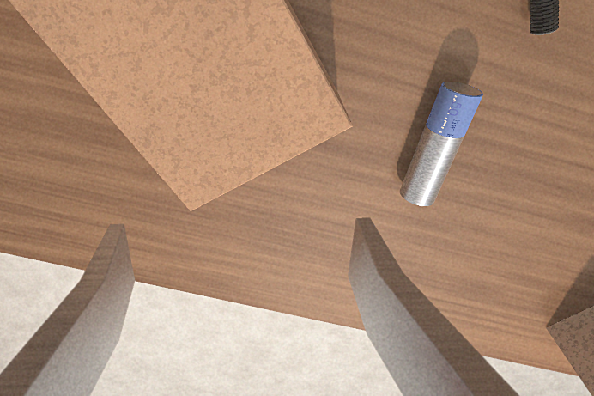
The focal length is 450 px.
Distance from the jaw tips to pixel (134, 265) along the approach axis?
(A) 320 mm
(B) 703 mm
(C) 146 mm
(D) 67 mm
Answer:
C
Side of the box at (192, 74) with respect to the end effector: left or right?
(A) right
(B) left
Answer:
B
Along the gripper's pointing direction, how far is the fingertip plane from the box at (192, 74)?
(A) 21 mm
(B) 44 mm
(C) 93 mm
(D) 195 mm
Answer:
C
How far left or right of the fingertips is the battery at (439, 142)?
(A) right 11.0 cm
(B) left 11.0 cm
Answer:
A
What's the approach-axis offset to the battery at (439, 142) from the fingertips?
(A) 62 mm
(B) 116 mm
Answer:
B
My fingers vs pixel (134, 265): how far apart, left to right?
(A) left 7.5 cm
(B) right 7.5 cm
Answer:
A
